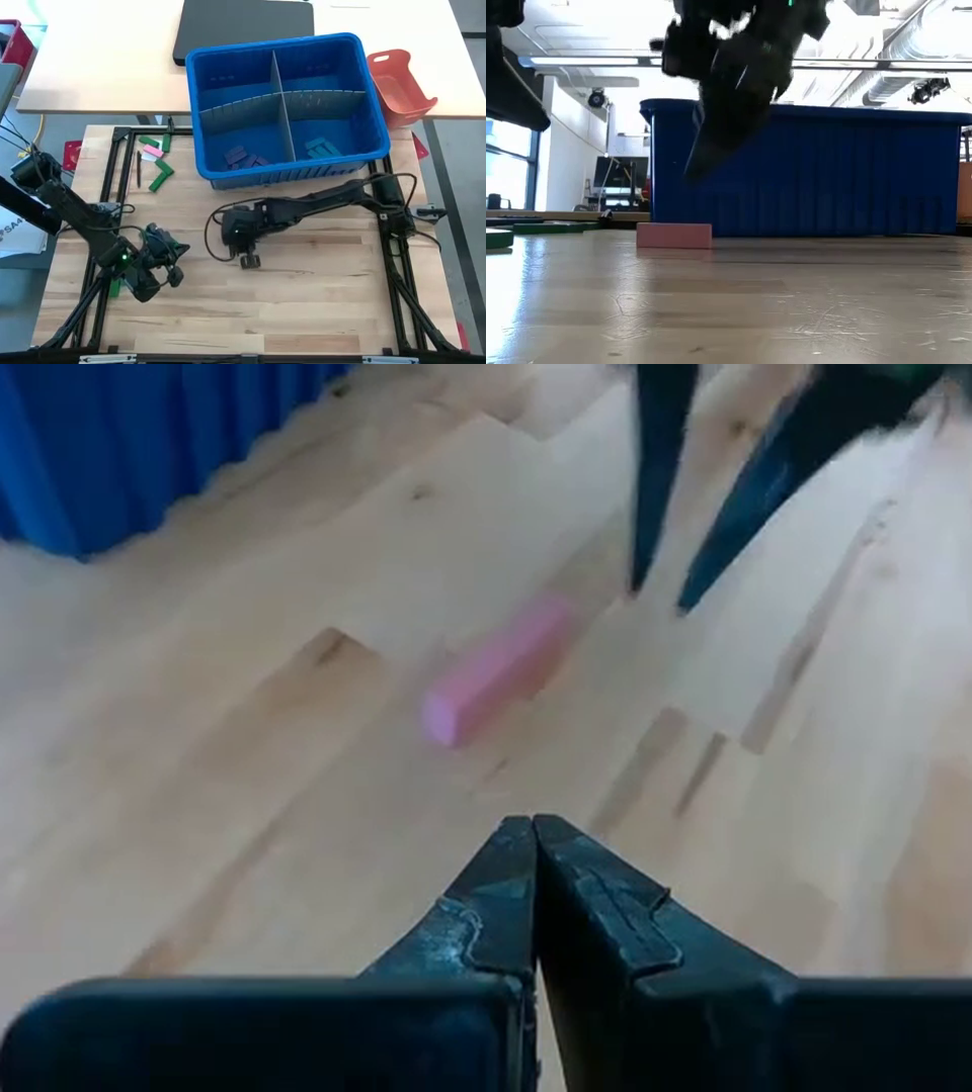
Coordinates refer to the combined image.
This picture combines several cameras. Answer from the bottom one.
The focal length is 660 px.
The pink block located at 499,668 to point 448,575, how far? Reply in plain English. Answer: Approximately 0.057 metres.
Quick check: how far is point 77,441 from point 171,797? Reply in plain English. Answer: Around 0.135 metres, point to point.
From point 672,759, how far is point 608,601? Reply in plain English. Answer: Close to 0.085 metres.
What's the distance to point 448,575 from the camera position? Reply in plain English. Answer: 0.298 metres.
